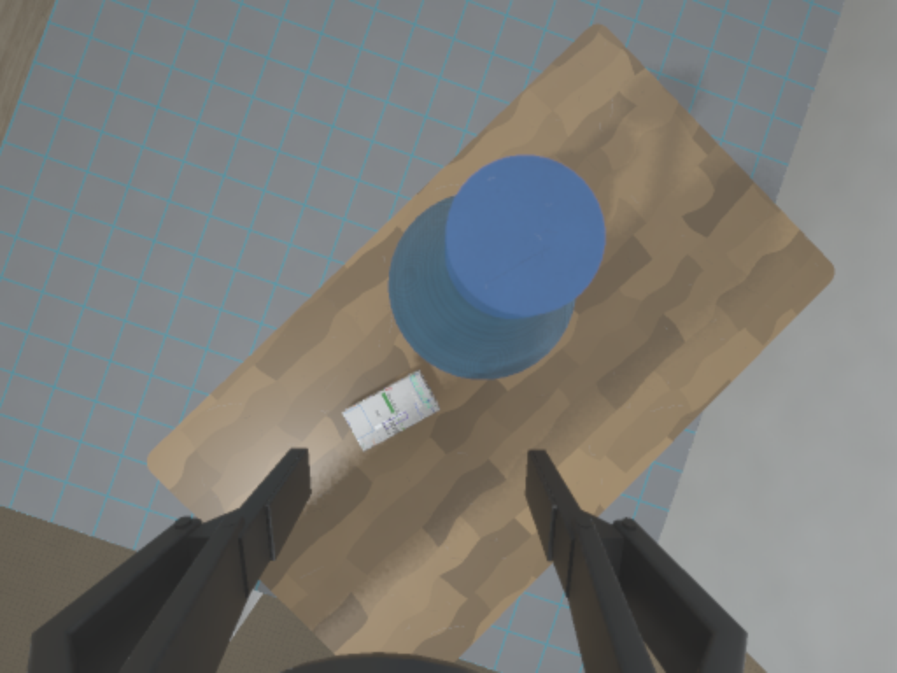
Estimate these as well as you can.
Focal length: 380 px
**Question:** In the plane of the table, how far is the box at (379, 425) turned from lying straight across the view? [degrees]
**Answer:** 28°.

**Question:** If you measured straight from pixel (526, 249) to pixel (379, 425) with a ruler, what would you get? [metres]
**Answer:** 0.229 meters.

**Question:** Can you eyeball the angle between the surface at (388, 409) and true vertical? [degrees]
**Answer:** 90°.

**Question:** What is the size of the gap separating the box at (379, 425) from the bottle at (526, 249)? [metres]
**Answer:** 0.018 meters.

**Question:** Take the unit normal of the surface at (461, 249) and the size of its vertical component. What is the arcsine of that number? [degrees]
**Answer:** 90°.

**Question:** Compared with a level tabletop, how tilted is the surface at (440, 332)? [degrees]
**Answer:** 64°.

